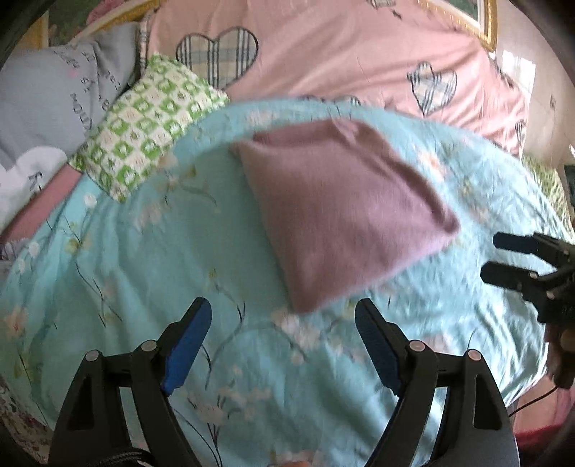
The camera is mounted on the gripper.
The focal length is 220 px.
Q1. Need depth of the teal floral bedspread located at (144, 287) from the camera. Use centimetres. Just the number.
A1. 21

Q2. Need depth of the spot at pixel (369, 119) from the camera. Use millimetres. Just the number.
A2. 430

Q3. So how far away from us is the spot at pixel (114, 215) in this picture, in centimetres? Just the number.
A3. 29

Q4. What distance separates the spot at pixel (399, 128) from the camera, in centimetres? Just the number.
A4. 43

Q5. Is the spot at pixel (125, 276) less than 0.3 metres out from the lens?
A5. yes

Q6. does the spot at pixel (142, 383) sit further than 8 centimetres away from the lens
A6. no

